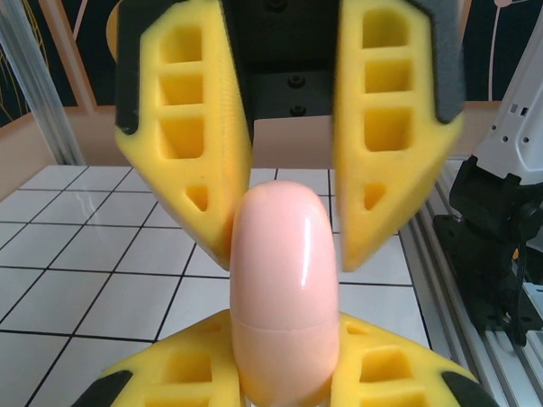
**Question:** I'd like to know which is nearer the camera: the spot at (359, 288) or the spot at (530, 121).
**Answer:** the spot at (530, 121)

**Question:** Tell me: the spot at (293, 148) or the spot at (538, 107), which is nearer the camera?
**Answer:** the spot at (538, 107)

**Question:** For the spot at (259, 50) and the spot at (226, 13), how much farther from the camera is the first? Round it. Write numbers in words.
**Answer:** one inch

**Question:** Distance of the spot at (359, 288) relative to the spot at (538, 107)? Round it. Write numbers in words.
**Answer:** ten inches

